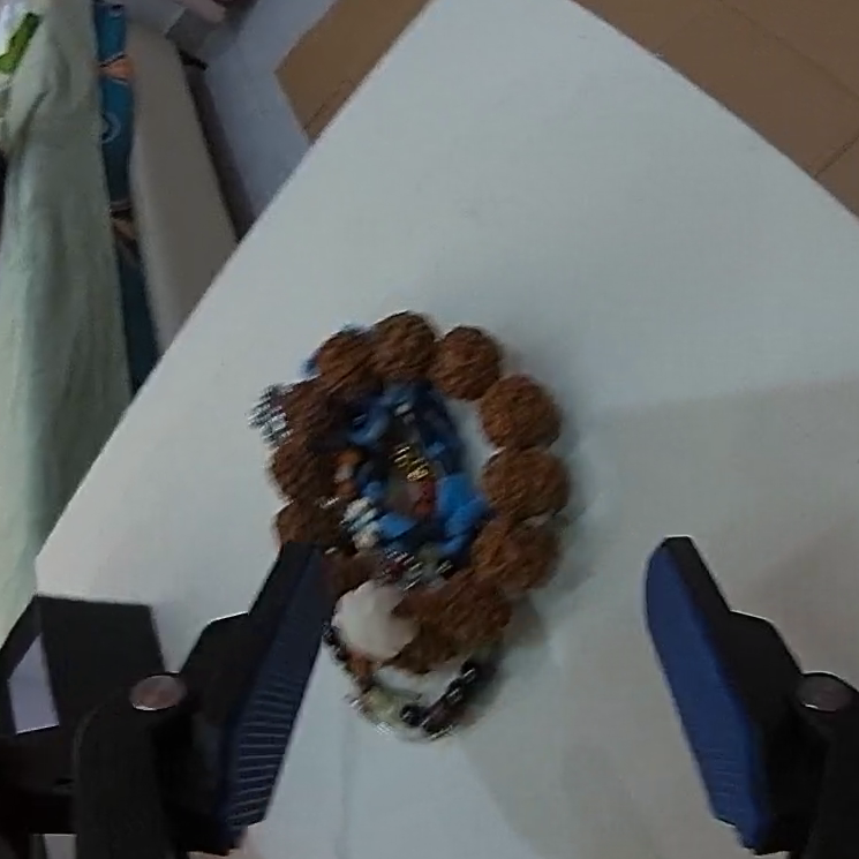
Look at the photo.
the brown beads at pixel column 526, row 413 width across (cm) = 2.0
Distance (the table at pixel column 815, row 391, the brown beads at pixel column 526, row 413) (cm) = 6.8
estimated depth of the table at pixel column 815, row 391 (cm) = 14.1
